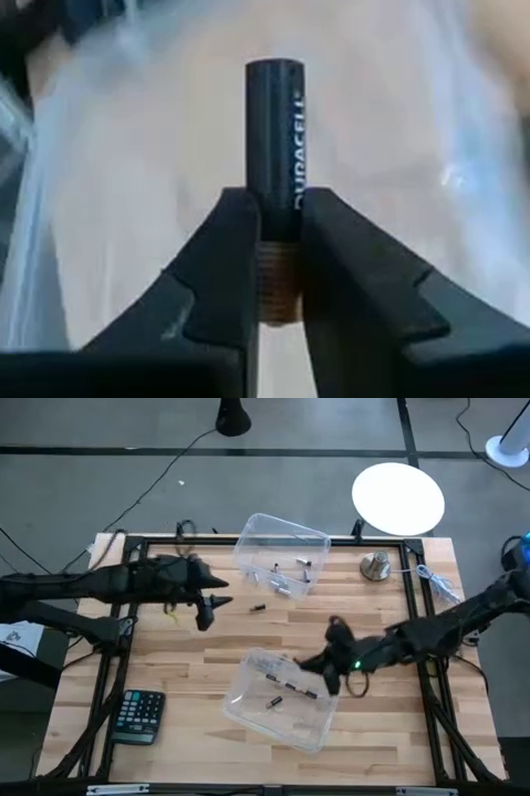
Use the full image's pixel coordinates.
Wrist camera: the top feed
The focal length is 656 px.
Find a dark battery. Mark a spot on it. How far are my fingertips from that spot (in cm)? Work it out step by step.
Where the fingertips would meet: pixel (284, 218), depth ~ 10.9 cm
Dark battery: pixel (273, 135), depth ~ 10.0 cm
Forward = object depth - fingertip depth = 10.0 - 10.9 = -0.9 cm
Right of the fingertips ~ -0.3 cm
Down from the fingertips ~ -1.4 cm
Total distance = sqrt(forward**2 + right**2 + down**2) = sqrt((-0.9)**2 + (-0.3)**2 + (-1.4)**2) = 1.7 cm
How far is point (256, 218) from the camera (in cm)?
9.3
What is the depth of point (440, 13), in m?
0.367
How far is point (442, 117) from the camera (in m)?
0.336
